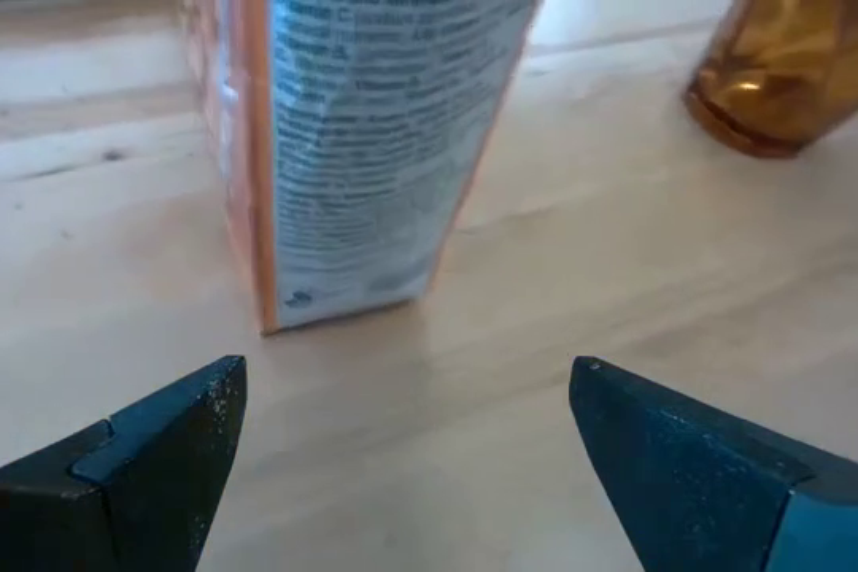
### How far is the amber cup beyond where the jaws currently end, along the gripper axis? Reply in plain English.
About 5.3 inches.

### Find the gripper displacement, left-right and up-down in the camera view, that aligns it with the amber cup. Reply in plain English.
I'd say 6.4 inches right and 2.6 inches up.

